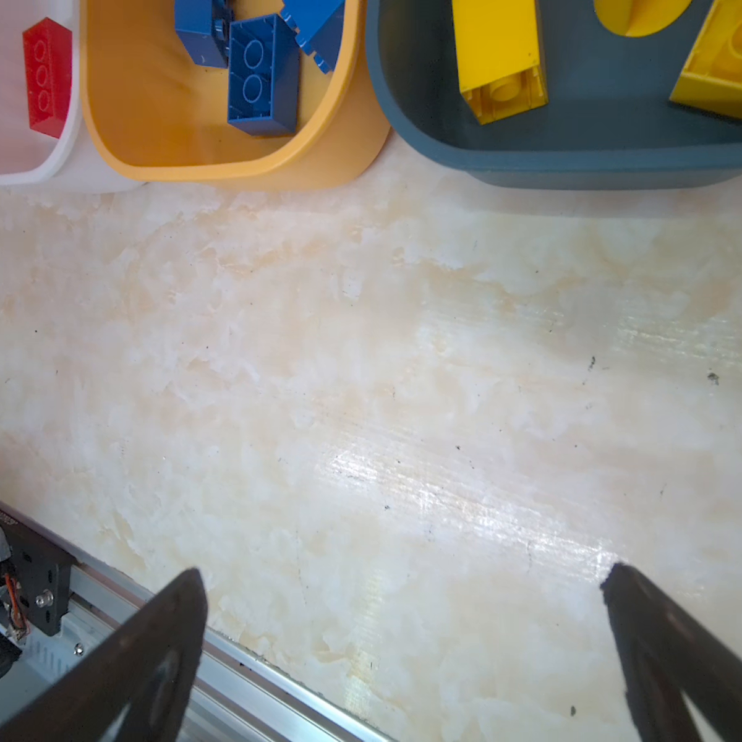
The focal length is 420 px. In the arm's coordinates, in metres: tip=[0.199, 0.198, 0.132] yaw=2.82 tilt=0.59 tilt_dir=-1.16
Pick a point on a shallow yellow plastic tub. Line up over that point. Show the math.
Shallow yellow plastic tub: pixel (154, 101)
Where the gripper would land: (501, 455)
Error right in the picture ≈ -0.196 m
Error up in the picture ≈ 0.183 m
Picture right, in the arm's axes = (cos(yaw), sin(yaw)) = (cos(2.82), sin(2.82)) = (-0.949, 0.316)
Picture up, in the arm's axes = (-sin(yaw), cos(yaw)) = (-0.316, -0.949)
Move = error right × picture right + error up × picture up = -0.196 × (-0.949, 0.316) + 0.183 × (-0.316, -0.949) = (0.128, -0.236) m
New position = tip + move = (0.199, 0.198) + (0.128, -0.236) = (0.327, -0.038) m
Length of the move = √(0.128² + (-0.236)²) = 0.268 m
Lined up before moving (within 0.02 m)? 0.268 ≥ 0.02, so no
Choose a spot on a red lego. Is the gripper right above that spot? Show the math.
Red lego: pixel (47, 39)
Where the gripper would land: (501, 455)
Error right in the picture ≈ -0.307 m
Error up in the picture ≈ 0.247 m
Picture right, in the arm's axes = (cos(yaw), sin(yaw)) = (cos(2.82), sin(2.82)) = (-0.949, 0.316)
Picture up, in the arm's axes = (-sin(yaw), cos(yaw)) = (-0.316, -0.949)
Move = error right × picture right + error up × picture up = -0.307 × (-0.949, 0.316) + 0.247 × (-0.316, -0.949) = (0.213, -0.331) m
New position = tip + move = (0.199, 0.198) + (0.213, -0.331) = (0.412, -0.133) m
Length of the move = √(0.213² + (-0.331)²) = 0.394 m
Lined up (within 0.02 m)? 0.394 ≥ 0.02, so no
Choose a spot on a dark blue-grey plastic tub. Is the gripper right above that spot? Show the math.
Dark blue-grey plastic tub: pixel (608, 137)
Where the gripper would land: (501, 455)
Error right in the picture ≈ 0.044 m
Error up in the picture ≈ 0.134 m
Picture right, in the arm's axes = (cos(yaw), sin(yaw)) = (cos(2.82), sin(2.82)) = (-0.949, 0.316)
Picture up, in the arm's axes = (-sin(yaw), cos(yaw)) = (-0.316, -0.949)
Move = error right × picture right + error up × picture up = 0.044 × (-0.949, 0.316) + 0.134 × (-0.316, -0.949) = (-0.084, -0.113) m
New position = tip + move = (0.199, 0.198) + (-0.084, -0.113) = (0.115, 0.085) m
Length of the move = √((-0.084)² + (-0.113)²) = 0.141 m
Lined up (within 0.02 m)? 0.141 ≥ 0.02, so no
